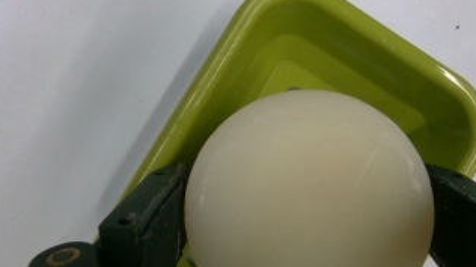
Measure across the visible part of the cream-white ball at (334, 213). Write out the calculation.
Real size ≈ 6.0 cm
Edge pixels: (186, 213), (433, 213)
Size in the image = 433 - 186 = 247 px
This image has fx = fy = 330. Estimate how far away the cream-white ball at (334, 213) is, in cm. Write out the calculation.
Depth = focal length × real size / size in the image = 330 × 6.0 / 247 = 8.0 cm
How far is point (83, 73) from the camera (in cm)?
12.8
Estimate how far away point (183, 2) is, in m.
0.132
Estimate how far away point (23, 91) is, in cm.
12.6
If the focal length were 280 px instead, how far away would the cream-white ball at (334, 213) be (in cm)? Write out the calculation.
Depth = focal length × real size / size in the image = 280 × 6.0 / 247 = 6.8 cm
